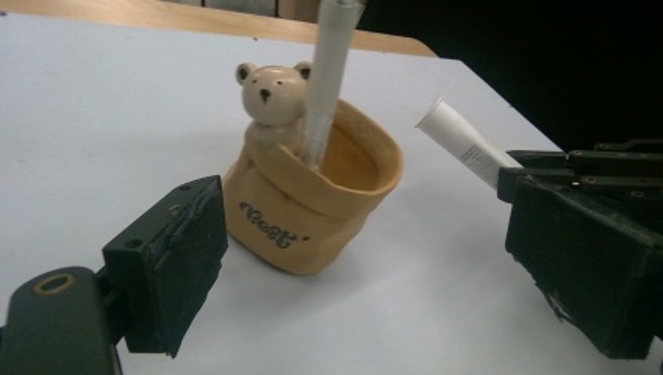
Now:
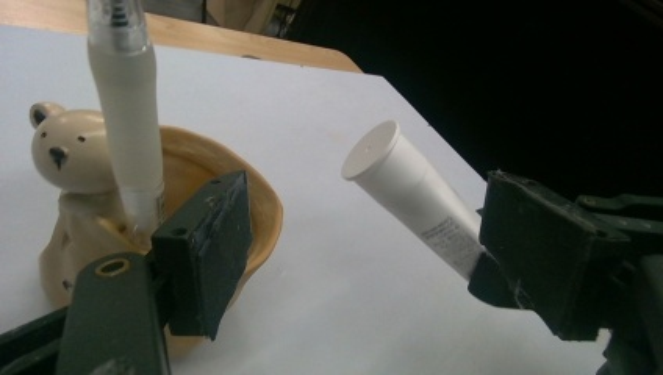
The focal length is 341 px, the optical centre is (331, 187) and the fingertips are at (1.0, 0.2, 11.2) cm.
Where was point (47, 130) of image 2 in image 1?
[256, 78]
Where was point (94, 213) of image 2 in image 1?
[277, 140]
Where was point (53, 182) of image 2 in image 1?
[253, 115]
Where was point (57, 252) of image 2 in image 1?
[239, 178]
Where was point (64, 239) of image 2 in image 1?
[248, 164]
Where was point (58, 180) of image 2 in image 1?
[261, 113]
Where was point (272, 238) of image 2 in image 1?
[396, 175]
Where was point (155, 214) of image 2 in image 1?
[326, 140]
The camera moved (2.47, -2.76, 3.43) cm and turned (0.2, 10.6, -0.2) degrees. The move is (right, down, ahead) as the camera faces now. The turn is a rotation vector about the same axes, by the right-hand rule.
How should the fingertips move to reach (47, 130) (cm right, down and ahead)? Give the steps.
In image 1: (256, 78)
Lens distortion: small
With the camera's turn undone = (256, 78) rotated by (-0.2, -10.6, 0.2) degrees = (187, 72)
Shift in x = 187 - 47 = 140 px
Pixels from centre = 187 - 331 = -144 px
Depth = (focal length · move right - pixels from centre · move ahead) / shift = (341 · 2.47 - (-144) · 3.43) / 140 = (842.27 - (-493.92)) / 140 = 1336.19 / 140 = 9.5 cm
Right of the camera = (x - centre x) · depth / focal length = (47 - 331) · 9.5 / 341 = -7.9 cm
Down from the camera = (y - centre y) · depth / focal length = (130 - 187) · 9.5 / 341 = -1.6 cm
Offset = (right, down, depth) - fingertips = (-7.9, -1.6, 9.5) - (1.0, 0.2, 11.2) = (-8.9, -1.8, -1.7) cm
Between the fingers? no
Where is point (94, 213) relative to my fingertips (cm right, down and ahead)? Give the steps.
In image 1: (277, 140)
Lens distortion: small
With the camera's turn undone = (277, 140) rotated by (-0.2, -10.6, 0.2) degrees = (210, 139)
Shift in x = 210 - 94 = 116 px
Pixels from centre = 210 - 331 = -121 px
Depth = (focal length · move right - pixels from centre · move ahead) / shift = (341 · 2.47 - (-121) · 3.43) / 116 = (842.27 - (-415.03)) / 116 = 1257.3 / 116 = 10.8 cm
Right of the camera = (x - centre x) · depth / focal length = (94 - 331) · 10.8 / 341 = -7.5 cm
Down from the camera = (y - centre y) · depth / focal length = (213 - 187) · 10.8 / 341 = 0.8 cm
Offset = (right, down, depth) - fingertips = (-7.5, 0.8, 10.8) - (1.0, 0.2, 11.2) = (-8.5, 0.6, -0.4) cm
Between the fingers? no
